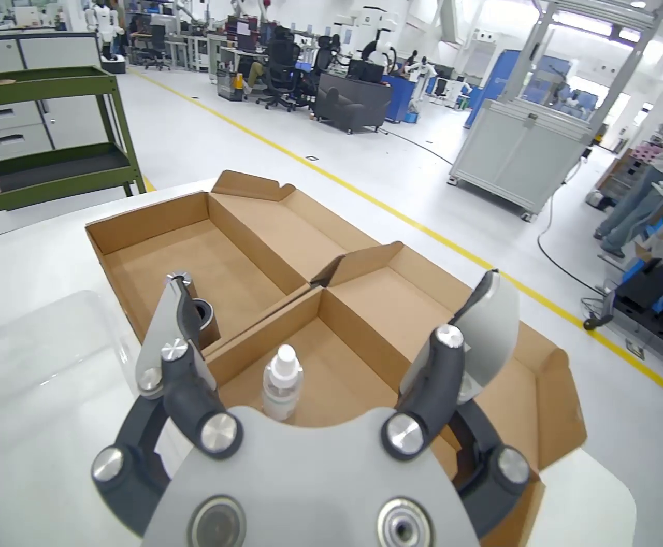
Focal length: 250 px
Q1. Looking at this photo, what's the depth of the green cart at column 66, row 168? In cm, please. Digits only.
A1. 95.3

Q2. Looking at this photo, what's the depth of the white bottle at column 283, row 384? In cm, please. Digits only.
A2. 22.5

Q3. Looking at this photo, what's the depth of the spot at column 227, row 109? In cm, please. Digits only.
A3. 326.8

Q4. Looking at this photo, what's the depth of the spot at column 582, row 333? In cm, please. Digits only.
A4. 119.4

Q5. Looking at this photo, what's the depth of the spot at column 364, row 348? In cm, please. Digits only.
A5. 34.9

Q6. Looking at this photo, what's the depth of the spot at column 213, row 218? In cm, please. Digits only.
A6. 52.2

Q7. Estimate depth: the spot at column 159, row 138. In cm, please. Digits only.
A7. 222.8

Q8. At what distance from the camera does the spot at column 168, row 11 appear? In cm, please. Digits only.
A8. 408.5

